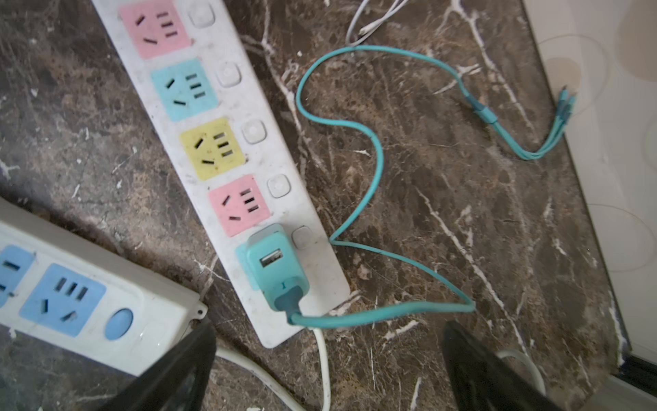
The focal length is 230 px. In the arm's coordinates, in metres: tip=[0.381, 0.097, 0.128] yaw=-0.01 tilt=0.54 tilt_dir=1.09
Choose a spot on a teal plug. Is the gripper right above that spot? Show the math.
Teal plug: at (275, 270)
Spot straight below the gripper: (307, 296)
Error right in the picture ≈ -0.018 m
Error up in the picture ≈ 0.015 m
Picture right, in the arm's axes = (cos(yaw), sin(yaw)) = (cos(-0.01), sin(-0.01)) = (1.000, -0.010)
Picture up, in the arm's axes = (-sin(yaw), cos(yaw)) = (0.010, 1.000)
Move = error right × picture right + error up × picture up = -0.018 × (1.000, -0.010) + 0.015 × (0.010, 1.000) = (-0.018, 0.015) m
New position = tip + move = (0.381, 0.097) + (-0.018, 0.015) = (0.363, 0.112) m
Distance to move = √((-0.018)² + 0.015²) = 0.023 m
Lined up (within 0.02 m)? 0.023 ≥ 0.02, so no
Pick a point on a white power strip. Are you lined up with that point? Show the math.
White power strip: at (270, 157)
Spot straight below the gripper: (307, 296)
Error right in the picture ≈ -0.019 m
Error up in the picture ≈ 0.084 m
Picture right, in the arm's axes = (cos(yaw), sin(yaw)) = (cos(-0.01), sin(-0.01)) = (1.000, -0.010)
Picture up, in the arm's axes = (-sin(yaw), cos(yaw)) = (0.010, 1.000)
Move = error right × picture right + error up × picture up = -0.019 × (1.000, -0.010) + 0.084 × (0.010, 1.000) = (-0.018, 0.084) m
New position = tip + move = (0.381, 0.097) + (-0.018, 0.084) = (0.363, 0.181) m
Distance to move = √((-0.018)² + 0.084²) = 0.086 m
Lined up (within 0.02 m)? 0.086 ≥ 0.02, so no
